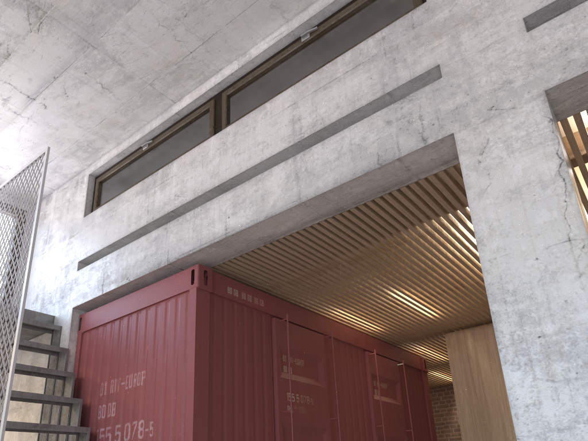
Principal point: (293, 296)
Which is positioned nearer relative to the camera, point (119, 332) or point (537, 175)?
point (537, 175)

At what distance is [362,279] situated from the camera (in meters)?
5.18

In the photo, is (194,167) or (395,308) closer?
(194,167)

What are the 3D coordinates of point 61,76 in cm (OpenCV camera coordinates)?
(-226, -214, 490)

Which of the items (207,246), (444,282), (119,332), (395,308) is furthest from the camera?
(395,308)

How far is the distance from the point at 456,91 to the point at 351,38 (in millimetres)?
1309

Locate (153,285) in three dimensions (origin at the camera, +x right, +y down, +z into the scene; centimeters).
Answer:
(-135, -10, 483)

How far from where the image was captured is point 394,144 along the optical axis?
336 centimetres

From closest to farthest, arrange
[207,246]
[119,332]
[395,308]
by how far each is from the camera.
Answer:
[207,246], [119,332], [395,308]

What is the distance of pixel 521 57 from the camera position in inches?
116

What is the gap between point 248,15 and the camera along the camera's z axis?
4379 millimetres

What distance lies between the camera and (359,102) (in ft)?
12.0

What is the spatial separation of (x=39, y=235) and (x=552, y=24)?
6105 mm

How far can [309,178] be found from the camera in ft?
12.4

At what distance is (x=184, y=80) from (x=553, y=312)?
414 cm

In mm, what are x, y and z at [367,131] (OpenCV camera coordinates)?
(515, -1157, 3540)

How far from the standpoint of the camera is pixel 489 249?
9.05 feet

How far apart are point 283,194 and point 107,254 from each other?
2626 millimetres

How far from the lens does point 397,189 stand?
3.71 meters

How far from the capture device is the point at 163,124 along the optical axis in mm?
5403

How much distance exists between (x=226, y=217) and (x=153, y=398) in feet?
5.57

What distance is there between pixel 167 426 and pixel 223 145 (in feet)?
8.25

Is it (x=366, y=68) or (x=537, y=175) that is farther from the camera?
(x=366, y=68)
